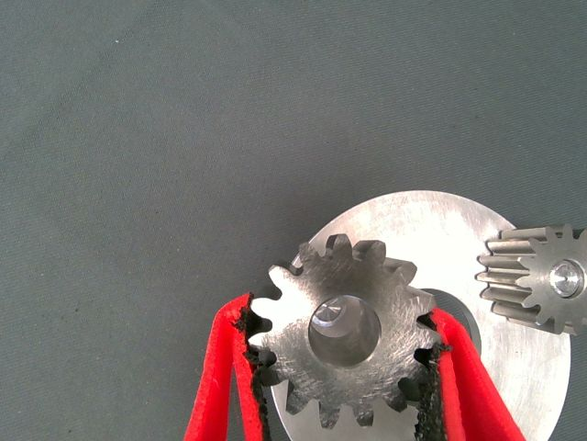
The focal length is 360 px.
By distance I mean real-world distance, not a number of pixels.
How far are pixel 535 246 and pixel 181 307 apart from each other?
0.452 feet

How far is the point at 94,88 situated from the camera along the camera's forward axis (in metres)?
0.146

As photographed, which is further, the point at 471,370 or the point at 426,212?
the point at 426,212

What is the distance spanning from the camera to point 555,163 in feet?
0.557

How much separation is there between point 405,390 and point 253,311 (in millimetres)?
37

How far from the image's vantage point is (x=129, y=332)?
141 mm

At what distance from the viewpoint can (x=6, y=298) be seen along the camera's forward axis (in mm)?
136

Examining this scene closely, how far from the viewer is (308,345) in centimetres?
7.6

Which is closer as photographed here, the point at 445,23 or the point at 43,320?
the point at 43,320

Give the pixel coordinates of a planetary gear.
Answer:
(345, 331)

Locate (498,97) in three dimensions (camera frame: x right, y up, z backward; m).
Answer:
(0.095, 0.060, -0.168)

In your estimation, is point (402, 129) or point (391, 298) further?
point (402, 129)

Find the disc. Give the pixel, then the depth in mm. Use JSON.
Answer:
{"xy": [440, 238], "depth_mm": 149}

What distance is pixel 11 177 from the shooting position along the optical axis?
0.456ft

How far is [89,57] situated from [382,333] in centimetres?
15.6

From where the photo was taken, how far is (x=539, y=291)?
12.9 centimetres

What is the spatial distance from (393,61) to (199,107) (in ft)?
0.296

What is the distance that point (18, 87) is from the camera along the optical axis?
0.465 ft

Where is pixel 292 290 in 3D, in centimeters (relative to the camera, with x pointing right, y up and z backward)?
(-0.2, -1.4, -7.8)
